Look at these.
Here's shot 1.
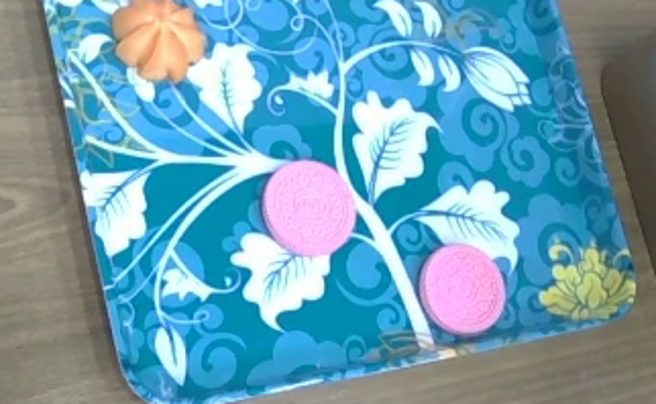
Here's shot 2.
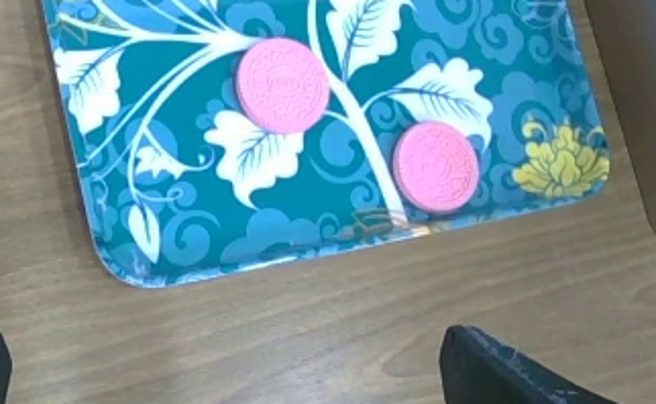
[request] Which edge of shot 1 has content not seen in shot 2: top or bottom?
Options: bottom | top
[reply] top
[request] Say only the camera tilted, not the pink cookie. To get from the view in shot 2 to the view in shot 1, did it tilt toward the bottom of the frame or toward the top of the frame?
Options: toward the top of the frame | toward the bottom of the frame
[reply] toward the top of the frame
